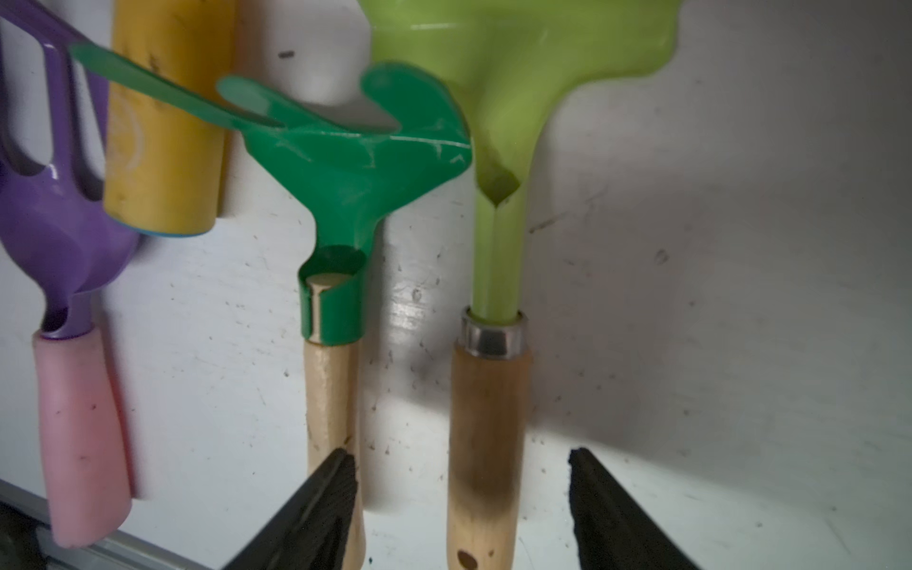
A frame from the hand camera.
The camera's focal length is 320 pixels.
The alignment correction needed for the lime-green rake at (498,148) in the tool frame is 11 mm to the right and 80 mm up.
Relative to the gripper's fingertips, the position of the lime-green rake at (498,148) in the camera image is higher.
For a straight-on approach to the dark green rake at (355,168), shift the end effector 28 mm to the left and 75 mm up.
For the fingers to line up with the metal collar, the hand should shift 10 mm to the right.
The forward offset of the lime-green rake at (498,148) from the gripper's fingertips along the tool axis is 26 mm.
